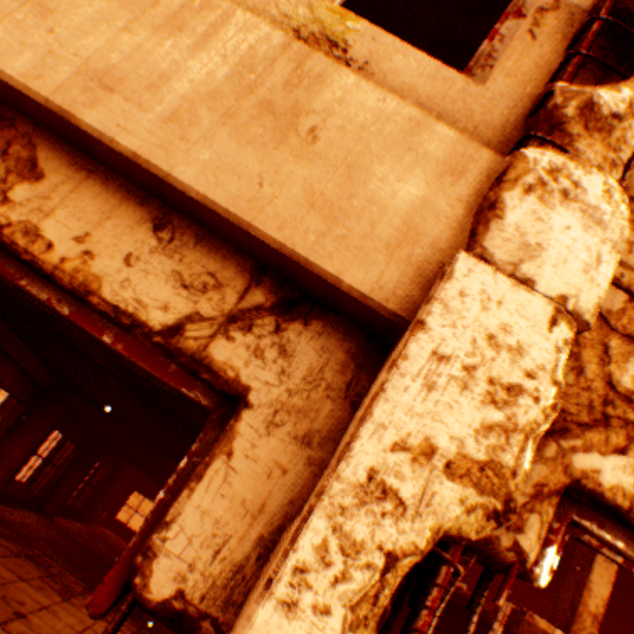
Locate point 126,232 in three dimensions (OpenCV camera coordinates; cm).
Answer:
(-55, -24, 151)

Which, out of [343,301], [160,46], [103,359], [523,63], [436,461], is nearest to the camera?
[436,461]

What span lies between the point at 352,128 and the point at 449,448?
3.19ft

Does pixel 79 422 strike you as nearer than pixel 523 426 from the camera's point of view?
No

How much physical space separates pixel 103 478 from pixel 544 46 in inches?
795

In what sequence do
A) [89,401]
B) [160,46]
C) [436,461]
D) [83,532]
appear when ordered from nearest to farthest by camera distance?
[436,461], [160,46], [89,401], [83,532]

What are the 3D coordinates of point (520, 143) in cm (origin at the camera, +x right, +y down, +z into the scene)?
(63, -54, 175)

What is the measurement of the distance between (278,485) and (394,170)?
3.10 feet

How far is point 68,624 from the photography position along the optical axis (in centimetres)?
650

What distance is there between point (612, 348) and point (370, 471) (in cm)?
95

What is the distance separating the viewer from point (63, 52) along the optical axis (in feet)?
5.08

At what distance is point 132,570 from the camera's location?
1.21 metres

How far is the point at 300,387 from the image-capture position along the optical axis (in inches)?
56.4

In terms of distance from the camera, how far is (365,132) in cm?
164

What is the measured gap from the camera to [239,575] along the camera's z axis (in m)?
1.22

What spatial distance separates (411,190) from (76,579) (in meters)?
10.3

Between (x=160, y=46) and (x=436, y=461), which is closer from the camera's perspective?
(x=436, y=461)

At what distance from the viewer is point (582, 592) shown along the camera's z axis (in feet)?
27.4

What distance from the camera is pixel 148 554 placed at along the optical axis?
1.21 metres

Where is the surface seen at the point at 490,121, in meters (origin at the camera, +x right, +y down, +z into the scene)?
(0.59, -0.67, 1.92)

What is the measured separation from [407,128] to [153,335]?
3.21 feet

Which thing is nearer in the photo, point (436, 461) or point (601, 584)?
point (436, 461)

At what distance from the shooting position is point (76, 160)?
1576mm
